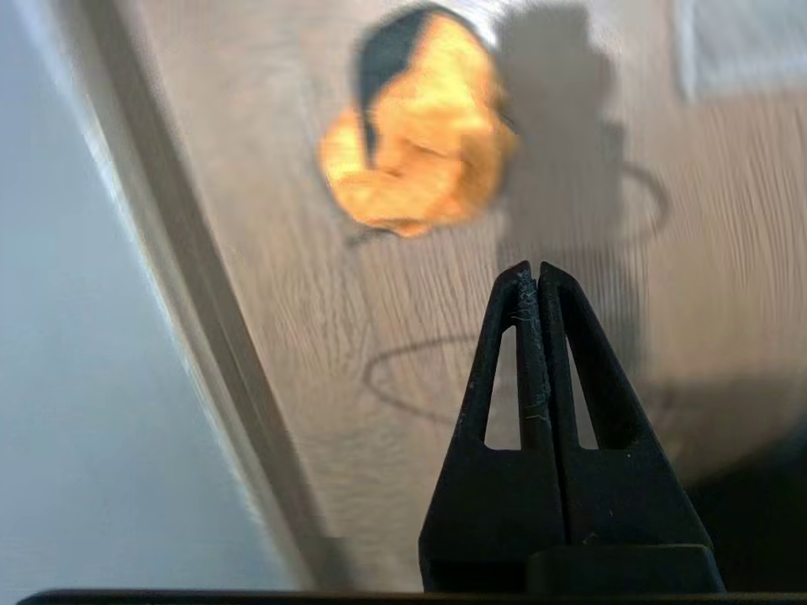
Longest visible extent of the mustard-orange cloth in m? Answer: 0.159 m
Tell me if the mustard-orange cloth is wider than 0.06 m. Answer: yes
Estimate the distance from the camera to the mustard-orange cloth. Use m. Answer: 0.382 m
